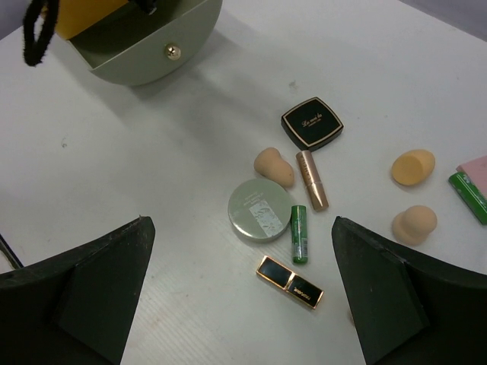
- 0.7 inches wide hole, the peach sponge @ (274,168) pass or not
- no
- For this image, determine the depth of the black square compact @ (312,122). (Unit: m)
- 0.405 meters
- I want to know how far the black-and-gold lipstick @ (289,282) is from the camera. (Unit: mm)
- 326 millimeters
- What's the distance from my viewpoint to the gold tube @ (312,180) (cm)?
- 37.4 centimeters
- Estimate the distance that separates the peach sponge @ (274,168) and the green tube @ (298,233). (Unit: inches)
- 3.3 inches
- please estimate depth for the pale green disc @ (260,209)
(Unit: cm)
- 35.4 centimeters
